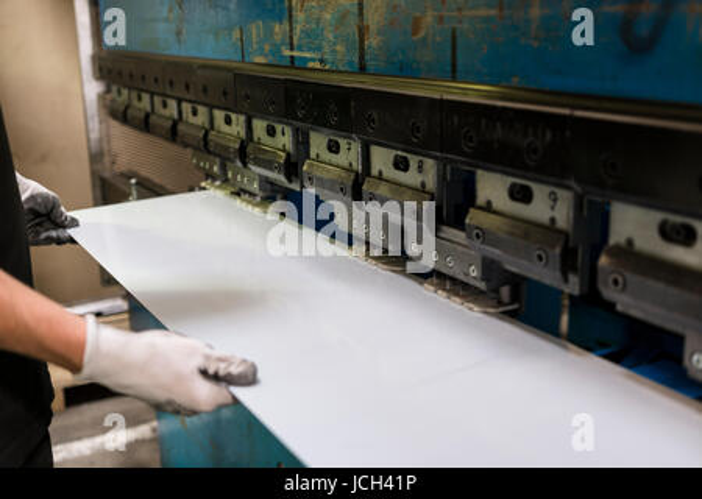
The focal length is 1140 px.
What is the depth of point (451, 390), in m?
1.124
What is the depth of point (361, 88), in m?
1.390
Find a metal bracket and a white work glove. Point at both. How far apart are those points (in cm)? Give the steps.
Metal bracket: pixel (521, 247), depth ≈ 121.0 cm
White work glove: pixel (163, 368), depth ≈ 115.6 cm
Gap across the image ≈ 39.0 cm
Depth gap = 121.0 − 115.6 = 5.4 cm
Straight-line distance = √(gap across the image² + depth gap²) = √(39.0² + 5.4²) = 39.4 cm
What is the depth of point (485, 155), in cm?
122.7
